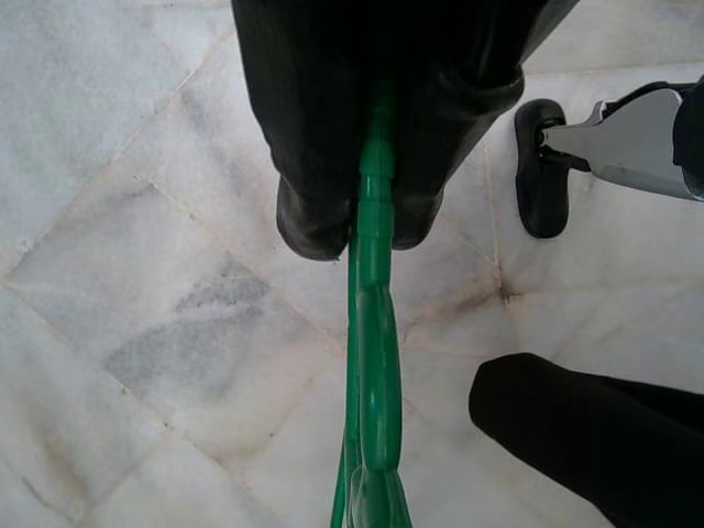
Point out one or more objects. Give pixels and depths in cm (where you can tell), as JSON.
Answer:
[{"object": "green hanger", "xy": [372, 363]}, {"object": "marble floor", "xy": [133, 220], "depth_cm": 61.5}]

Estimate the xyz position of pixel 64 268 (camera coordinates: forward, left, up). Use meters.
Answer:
(0.620, 0.414, 0.004)

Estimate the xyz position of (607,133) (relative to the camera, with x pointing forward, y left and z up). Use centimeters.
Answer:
(41.3, -24.3, 13.2)

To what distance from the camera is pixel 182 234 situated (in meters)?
0.620

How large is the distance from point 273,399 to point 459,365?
278mm

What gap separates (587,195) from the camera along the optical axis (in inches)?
24.63

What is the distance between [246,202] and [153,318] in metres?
0.216

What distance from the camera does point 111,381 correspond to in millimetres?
634

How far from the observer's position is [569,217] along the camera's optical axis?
0.630 m

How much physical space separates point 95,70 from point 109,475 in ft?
1.935

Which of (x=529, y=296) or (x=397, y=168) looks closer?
(x=397, y=168)

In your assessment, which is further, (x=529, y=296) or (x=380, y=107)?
(x=529, y=296)

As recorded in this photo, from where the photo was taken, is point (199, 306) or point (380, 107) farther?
point (199, 306)

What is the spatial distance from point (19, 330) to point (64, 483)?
0.238m

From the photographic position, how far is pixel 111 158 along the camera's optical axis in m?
0.605

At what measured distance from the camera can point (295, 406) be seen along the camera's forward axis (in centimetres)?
64.4

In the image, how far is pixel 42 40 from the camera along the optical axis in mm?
609

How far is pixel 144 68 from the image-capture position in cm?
60.0
